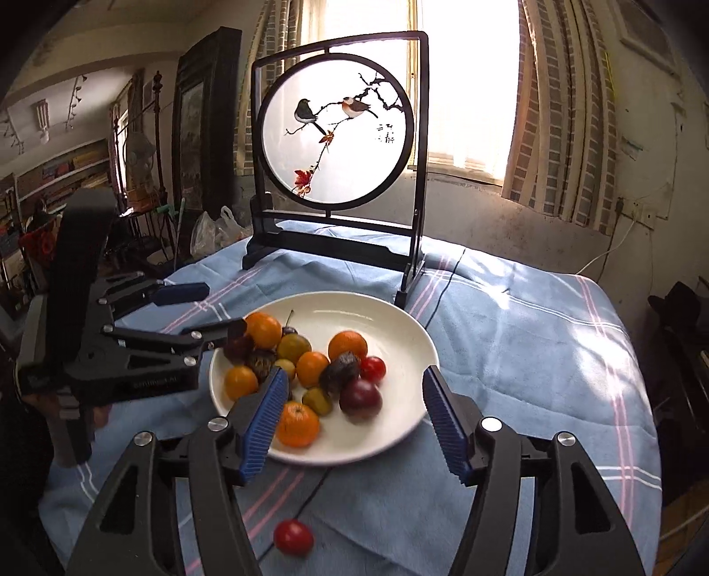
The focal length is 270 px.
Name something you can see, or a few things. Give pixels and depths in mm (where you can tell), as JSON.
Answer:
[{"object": "bowl", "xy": [399, 319], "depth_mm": 353}, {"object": "loose red tomato", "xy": [293, 537]}, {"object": "thin black cable", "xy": [447, 289]}]

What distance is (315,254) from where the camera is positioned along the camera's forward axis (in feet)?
1.754

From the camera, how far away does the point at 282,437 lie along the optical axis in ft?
0.691

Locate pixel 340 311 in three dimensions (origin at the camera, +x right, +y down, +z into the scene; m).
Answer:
(-0.021, 0.013, 0.385)

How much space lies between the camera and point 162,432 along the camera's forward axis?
0.215m

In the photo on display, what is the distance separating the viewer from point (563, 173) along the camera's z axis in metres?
0.604

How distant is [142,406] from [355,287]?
387 millimetres

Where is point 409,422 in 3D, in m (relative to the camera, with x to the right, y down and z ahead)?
(0.047, 0.106, 0.222)

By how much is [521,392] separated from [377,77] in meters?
0.501

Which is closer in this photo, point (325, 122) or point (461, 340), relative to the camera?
point (461, 340)

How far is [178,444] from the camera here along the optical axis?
67 mm

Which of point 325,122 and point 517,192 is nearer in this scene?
point 325,122

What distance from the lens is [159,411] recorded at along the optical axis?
0.236 metres

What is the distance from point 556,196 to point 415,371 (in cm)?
78.5

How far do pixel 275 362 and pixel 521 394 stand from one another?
0.945 ft

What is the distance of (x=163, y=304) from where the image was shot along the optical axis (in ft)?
0.626

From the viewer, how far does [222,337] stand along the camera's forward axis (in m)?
0.167

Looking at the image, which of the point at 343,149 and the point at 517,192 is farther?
the point at 517,192
